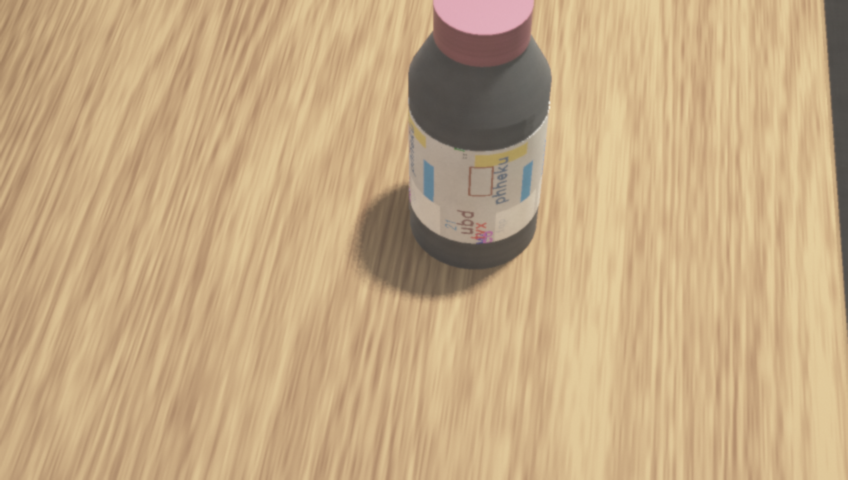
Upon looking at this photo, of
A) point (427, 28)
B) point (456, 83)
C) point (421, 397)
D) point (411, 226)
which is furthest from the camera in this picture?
point (427, 28)

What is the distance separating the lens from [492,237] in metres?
0.45

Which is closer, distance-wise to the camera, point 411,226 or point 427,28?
point 411,226

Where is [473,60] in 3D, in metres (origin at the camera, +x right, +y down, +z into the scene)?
(0.015, -0.053, 0.395)

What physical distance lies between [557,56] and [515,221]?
0.349 ft

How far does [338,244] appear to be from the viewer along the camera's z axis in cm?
47.0

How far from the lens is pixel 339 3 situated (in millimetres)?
548

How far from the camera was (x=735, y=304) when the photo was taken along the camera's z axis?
45.4 centimetres

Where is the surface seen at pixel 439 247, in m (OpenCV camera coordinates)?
(0.005, 0.003, 0.459)

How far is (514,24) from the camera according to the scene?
38.9cm

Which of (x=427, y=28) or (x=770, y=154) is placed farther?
(x=427, y=28)

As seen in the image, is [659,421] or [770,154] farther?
[770,154]

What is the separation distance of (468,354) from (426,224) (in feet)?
0.16

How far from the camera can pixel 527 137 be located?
41.8 centimetres

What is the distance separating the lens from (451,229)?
448mm

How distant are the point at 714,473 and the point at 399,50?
0.21 m

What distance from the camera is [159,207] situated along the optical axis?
48.1 cm

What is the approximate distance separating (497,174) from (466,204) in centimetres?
1.7

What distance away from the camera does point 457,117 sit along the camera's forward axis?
0.41 m

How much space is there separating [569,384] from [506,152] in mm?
80

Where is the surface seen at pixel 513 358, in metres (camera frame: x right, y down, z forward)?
(0.030, 0.039, 0.441)

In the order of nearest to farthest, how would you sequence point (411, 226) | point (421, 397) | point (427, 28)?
1. point (421, 397)
2. point (411, 226)
3. point (427, 28)

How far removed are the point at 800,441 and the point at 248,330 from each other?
7.23 inches
